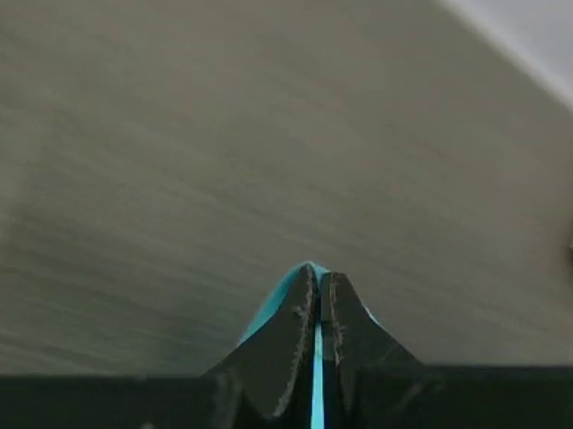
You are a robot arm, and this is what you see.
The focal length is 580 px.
Along the camera's viewing axis, point (185, 321) is 18.7 in out.
Along the camera's viewing axis, point (38, 220) is 16.8 in out.
Along the camera's viewing axis, point (123, 213) is 17.9 in out.
